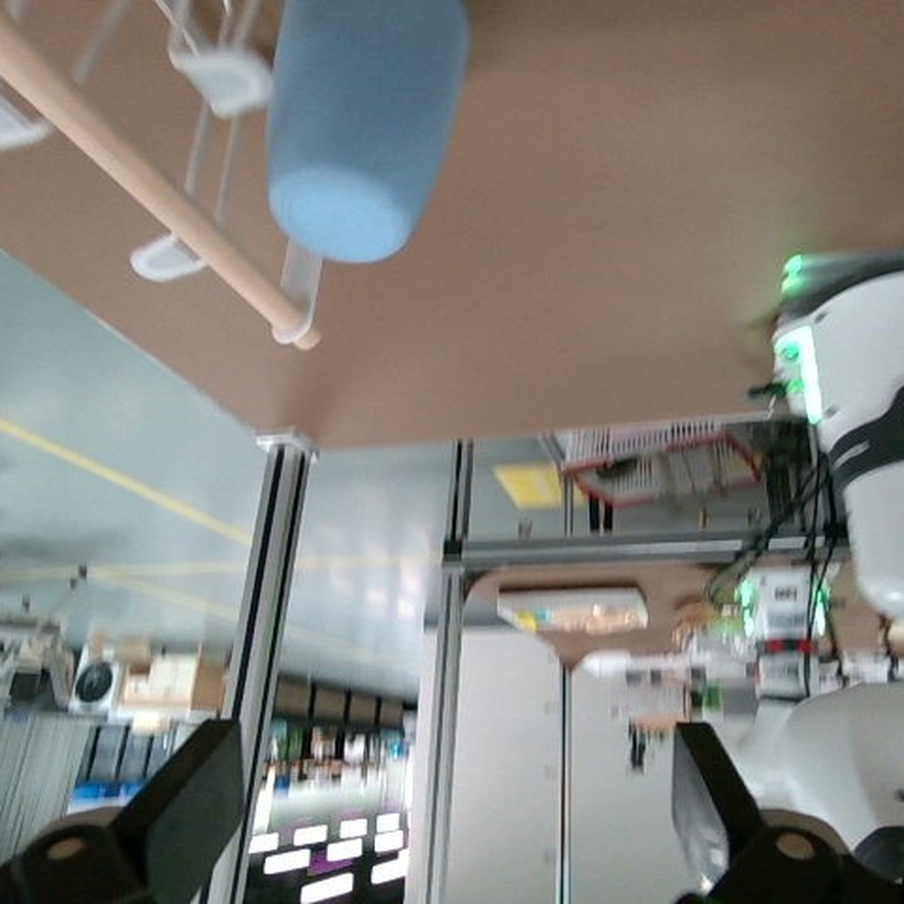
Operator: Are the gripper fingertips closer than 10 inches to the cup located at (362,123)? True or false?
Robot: True
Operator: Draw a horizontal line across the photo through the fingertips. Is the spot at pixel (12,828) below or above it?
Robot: Below
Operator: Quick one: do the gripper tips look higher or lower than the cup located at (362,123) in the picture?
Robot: Lower
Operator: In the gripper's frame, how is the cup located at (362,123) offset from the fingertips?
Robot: Left by 1.7 inches, then up by 6.8 inches, then forward by 4.3 inches
